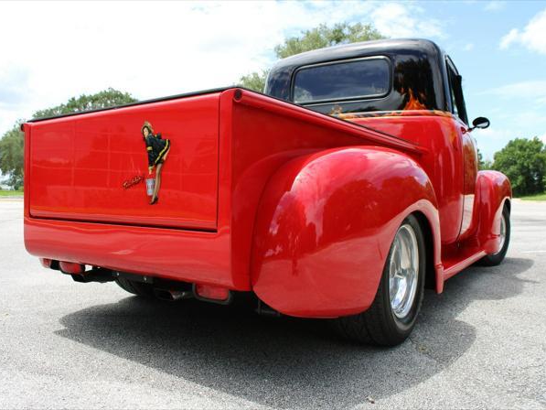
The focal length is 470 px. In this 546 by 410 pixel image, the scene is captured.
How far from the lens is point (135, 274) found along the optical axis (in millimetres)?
2603

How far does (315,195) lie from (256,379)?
94cm

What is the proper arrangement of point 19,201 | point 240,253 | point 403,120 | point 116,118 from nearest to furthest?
point 240,253, point 116,118, point 403,120, point 19,201

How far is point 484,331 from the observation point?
10.1 feet

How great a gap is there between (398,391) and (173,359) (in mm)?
1170

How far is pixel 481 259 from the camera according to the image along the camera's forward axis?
5506 millimetres

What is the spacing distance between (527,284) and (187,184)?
3.77 metres

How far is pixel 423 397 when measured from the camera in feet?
6.95

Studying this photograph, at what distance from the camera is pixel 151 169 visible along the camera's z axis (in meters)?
2.33

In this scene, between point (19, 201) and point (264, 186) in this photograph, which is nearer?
point (264, 186)

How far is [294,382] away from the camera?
7.41 feet

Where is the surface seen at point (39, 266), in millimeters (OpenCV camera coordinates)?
(-2682, 710, 5439)

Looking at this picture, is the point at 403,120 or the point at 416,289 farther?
the point at 403,120

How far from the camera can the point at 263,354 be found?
102 inches

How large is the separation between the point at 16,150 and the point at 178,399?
2393 inches

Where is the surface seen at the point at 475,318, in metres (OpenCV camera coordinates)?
(1.45, 0.81, 3.38)

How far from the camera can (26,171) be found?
3.03 meters

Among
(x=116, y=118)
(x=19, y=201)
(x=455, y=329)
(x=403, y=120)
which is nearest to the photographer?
(x=116, y=118)

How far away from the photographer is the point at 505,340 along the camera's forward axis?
290cm

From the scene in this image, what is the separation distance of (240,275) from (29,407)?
1.04 metres

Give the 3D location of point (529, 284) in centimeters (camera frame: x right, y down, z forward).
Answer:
(246, 76, 453)

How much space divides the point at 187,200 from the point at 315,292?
2.35 feet

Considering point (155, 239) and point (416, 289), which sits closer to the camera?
point (155, 239)
